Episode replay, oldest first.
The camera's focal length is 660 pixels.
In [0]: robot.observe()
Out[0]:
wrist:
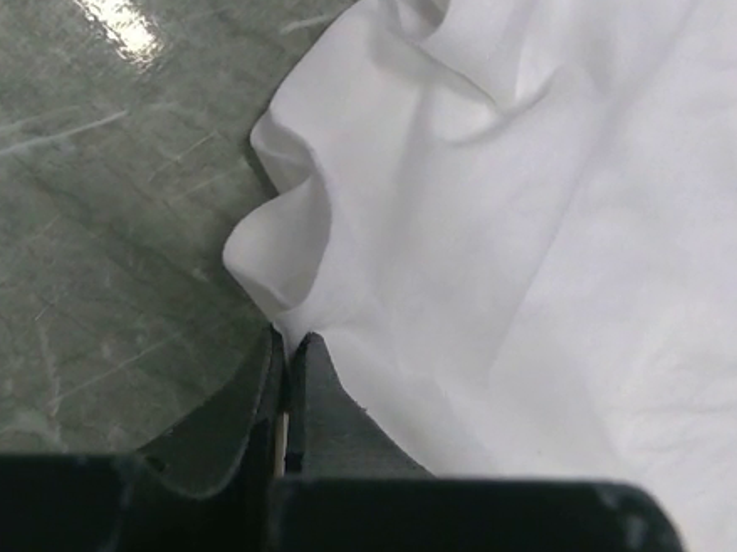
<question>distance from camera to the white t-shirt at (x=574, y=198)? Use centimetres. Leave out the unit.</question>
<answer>22.5</answer>
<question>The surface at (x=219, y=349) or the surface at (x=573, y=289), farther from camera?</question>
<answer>surface at (x=573, y=289)</answer>
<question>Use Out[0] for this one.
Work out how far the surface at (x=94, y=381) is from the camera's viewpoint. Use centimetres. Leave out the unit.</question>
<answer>18.1</answer>
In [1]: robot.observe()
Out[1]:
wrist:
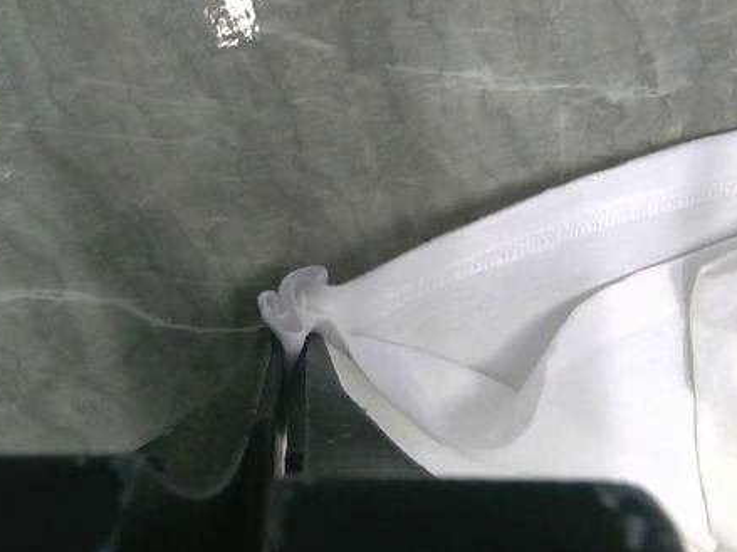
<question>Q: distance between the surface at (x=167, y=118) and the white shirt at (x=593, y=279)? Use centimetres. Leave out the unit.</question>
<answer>12.6</answer>
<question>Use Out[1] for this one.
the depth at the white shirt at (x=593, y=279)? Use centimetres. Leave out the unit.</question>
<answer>19.3</answer>
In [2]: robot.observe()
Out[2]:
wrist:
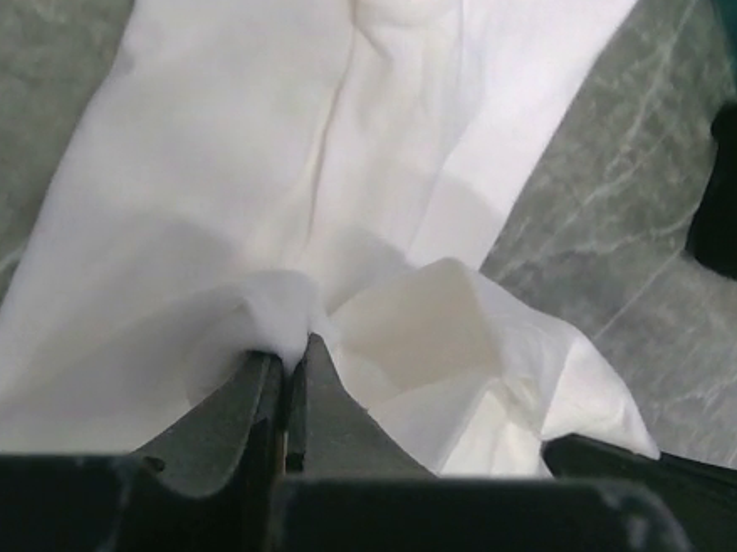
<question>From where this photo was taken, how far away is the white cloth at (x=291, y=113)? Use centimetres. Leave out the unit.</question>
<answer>23.2</answer>
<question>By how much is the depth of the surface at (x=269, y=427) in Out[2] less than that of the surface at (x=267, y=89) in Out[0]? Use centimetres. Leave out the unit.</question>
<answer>9.0</answer>
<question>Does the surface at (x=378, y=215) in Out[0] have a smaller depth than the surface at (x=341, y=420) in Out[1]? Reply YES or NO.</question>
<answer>NO.</answer>
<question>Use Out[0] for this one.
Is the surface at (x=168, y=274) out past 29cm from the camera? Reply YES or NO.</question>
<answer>NO.</answer>
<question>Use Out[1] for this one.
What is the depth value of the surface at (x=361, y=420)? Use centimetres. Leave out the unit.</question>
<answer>9.4</answer>
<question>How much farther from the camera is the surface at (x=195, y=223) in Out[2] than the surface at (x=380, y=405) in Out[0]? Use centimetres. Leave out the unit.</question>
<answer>3.3</answer>
